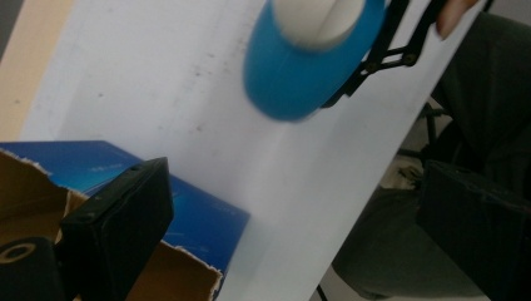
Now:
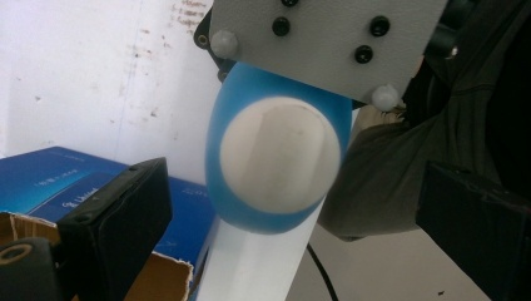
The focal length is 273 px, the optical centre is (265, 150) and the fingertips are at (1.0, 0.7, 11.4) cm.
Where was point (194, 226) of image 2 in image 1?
[224, 237]
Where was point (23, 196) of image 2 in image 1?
[79, 177]
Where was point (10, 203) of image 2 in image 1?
[69, 181]
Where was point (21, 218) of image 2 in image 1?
[76, 196]
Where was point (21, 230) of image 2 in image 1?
[71, 207]
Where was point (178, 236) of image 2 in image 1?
[210, 244]
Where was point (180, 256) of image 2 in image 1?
[212, 263]
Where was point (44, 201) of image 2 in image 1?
[95, 185]
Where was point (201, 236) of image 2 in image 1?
[230, 247]
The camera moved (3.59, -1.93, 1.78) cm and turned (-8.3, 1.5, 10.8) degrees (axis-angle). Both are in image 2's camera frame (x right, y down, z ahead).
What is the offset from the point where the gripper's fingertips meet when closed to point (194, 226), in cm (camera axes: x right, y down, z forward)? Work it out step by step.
In image 1: (224, 237)
Lens distortion: small
Without the rotation = (224, 237) rotated by (8.3, -1.5, -10.8) degrees = (231, 202)
Disparity in x = 231 − 194 = 37 px
Pixels from centre = 231 − 265 = -34 px
Depth = (focal length × move right − pixels from centre × move ahead) ÷ disparity = (273 × 3.59 − (-34) × 1.78) ÷ 37 = (980.07 − (-60.52)) ÷ 37 = 1040.59 ÷ 37 = 28.1 cm
Right of the camera = (x − centre x) × depth ÷ focal length = (194 − 265) × 28.1 ÷ 273 = -7.3 cm
Down from the camera = (y − centre y) × depth ÷ focal length = (226 − 150) × 28.1 ÷ 273 = 7.8 cm
From the fingertips = (right, down, depth) − fingertips = (-7.3, 7.8, 28.1) − (1.0, 0.7, 11.4) = (-8.3, 7.1, 16.7) cm
Between the fingers? no
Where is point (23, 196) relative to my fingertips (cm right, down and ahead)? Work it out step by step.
In image 1: (79, 177)
Lens distortion: small
Without the rotation = (79, 177) rotated by (8.3, -1.5, -10.8) degrees = (76, 173)
Disparity in x = 76 − 23 = 53 px
Pixels from centre = 76 − 265 = -189 px
Depth = (focal length × move right − pixels from centre × move ahead) ÷ disparity = (273 × 3.59 − (-189) × 1.78) ÷ 53 = (980.07 − (-336.42)) ÷ 53 = 1316.49 ÷ 53 = 24.8 cm
Right of the camera ≈ -22.3 cm
Down from the camera ≈ 4.2 cm
From the fingertips = (right, down, depth) − fingertips = (-22.3, 4.2, 24.8) − (1.0, 0.7, 11.4) = (-23.3, 3.5, 13.4) cm
Between the fingers? no
